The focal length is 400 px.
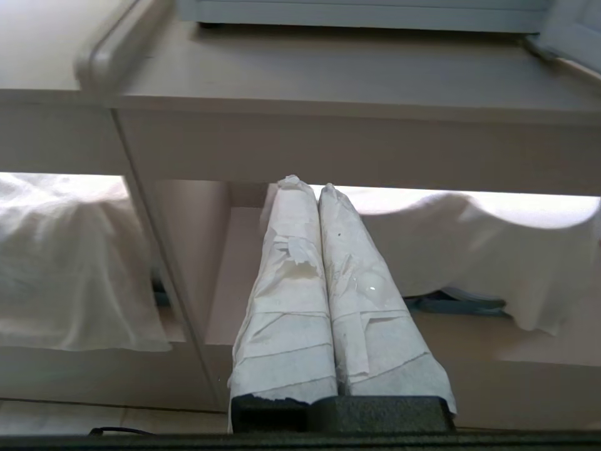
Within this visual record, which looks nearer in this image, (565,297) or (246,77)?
(246,77)

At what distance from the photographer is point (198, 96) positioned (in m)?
0.34

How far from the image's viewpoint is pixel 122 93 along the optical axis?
1.115 ft

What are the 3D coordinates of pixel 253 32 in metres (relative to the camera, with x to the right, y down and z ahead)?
(-0.049, -0.201, 0.420)

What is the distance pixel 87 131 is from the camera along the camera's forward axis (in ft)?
1.24

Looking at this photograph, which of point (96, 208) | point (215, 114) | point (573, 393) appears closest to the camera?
point (215, 114)

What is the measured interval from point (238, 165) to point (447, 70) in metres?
0.22

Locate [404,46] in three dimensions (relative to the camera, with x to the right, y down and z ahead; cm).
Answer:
(10.2, -17.7, 40.6)

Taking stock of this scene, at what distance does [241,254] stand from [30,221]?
385 millimetres

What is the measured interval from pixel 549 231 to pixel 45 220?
30.82 inches

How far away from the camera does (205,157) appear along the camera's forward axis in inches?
15.70

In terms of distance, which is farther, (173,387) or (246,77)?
(173,387)

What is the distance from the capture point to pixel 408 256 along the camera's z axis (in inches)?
25.97

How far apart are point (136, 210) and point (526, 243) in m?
0.55

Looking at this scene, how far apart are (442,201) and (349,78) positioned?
31.6 cm

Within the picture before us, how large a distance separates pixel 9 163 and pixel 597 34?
55.2cm

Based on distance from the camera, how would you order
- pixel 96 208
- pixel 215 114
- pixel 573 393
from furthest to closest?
pixel 573 393
pixel 96 208
pixel 215 114

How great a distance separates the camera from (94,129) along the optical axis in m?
0.38

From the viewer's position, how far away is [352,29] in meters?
0.43

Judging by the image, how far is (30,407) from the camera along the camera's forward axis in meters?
1.00

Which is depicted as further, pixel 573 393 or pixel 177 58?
pixel 573 393

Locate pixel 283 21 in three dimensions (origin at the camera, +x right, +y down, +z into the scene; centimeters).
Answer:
(-1.8, -20.3, 40.3)

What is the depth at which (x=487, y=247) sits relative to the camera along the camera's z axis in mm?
632
